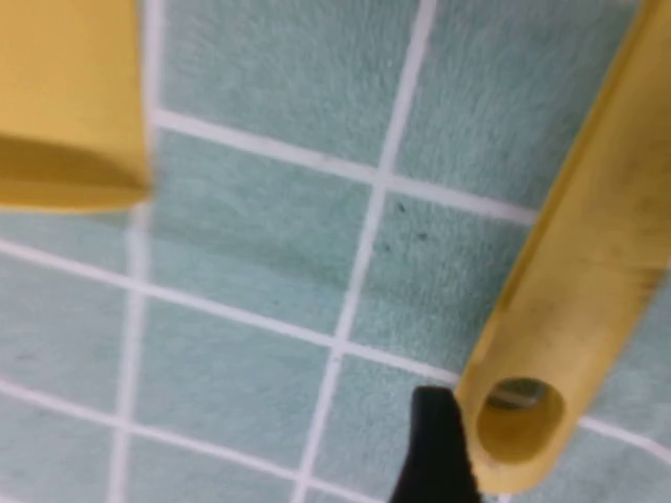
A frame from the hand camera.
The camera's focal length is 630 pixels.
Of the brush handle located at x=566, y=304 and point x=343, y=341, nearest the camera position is the brush handle located at x=566, y=304.
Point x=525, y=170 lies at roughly 125 millimetres from the camera.
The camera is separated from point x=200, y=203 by 138 millimetres.
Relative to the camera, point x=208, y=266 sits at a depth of 144 millimetres.
